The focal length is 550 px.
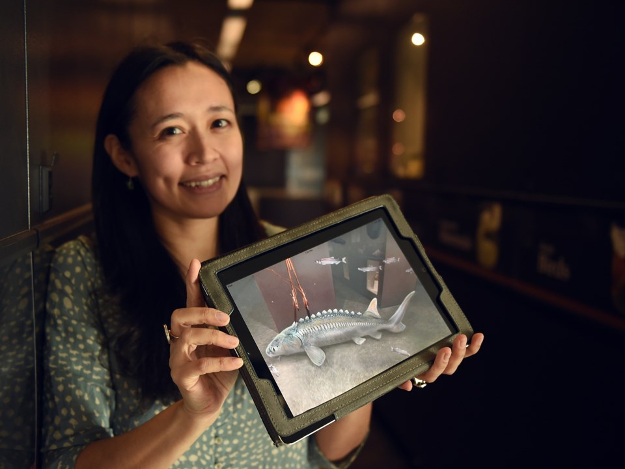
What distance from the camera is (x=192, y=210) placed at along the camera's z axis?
1065mm

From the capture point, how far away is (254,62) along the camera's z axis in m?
10.6

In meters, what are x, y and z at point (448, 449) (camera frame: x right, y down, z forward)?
(0.60, 0.94, 2.43)

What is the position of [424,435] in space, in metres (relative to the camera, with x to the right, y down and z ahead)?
(0.55, 0.98, 2.69)

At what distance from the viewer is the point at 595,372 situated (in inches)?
59.1

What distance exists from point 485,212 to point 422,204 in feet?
2.48

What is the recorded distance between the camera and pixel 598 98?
1.52 m

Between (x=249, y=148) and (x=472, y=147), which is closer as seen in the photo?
(x=472, y=147)

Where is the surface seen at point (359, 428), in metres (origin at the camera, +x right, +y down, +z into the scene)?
(0.10, 0.43, 1.23)

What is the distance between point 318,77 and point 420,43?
5.71m

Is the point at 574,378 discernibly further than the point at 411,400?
No

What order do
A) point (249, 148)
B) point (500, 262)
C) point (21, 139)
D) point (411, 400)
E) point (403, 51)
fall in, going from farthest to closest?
point (249, 148) > point (403, 51) > point (411, 400) > point (500, 262) > point (21, 139)

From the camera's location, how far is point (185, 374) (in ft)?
2.45

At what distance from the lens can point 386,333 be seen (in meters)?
0.82

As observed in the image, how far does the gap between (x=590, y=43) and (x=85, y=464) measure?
1.60 metres

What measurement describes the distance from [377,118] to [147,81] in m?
3.11

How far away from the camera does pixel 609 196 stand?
4.87 feet

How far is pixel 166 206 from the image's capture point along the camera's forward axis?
3.57 feet

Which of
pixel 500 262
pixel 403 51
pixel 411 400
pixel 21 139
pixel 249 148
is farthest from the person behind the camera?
pixel 249 148

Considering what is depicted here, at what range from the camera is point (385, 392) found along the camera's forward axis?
79cm

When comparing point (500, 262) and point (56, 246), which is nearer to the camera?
point (56, 246)

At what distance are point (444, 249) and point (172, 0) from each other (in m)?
3.05

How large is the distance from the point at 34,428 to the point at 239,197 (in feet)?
2.10
